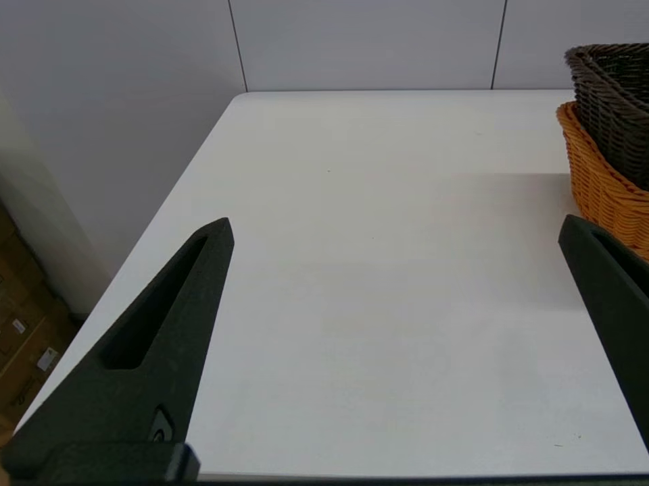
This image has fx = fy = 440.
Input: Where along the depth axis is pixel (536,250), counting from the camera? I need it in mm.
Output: 397 millimetres
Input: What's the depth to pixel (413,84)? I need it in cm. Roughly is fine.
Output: 69 centimetres
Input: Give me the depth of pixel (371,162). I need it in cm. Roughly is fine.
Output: 53 centimetres
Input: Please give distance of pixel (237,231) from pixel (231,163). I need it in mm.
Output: 138 millimetres
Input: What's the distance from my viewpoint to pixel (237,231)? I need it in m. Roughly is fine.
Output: 0.45 metres
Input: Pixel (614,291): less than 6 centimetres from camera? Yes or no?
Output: No
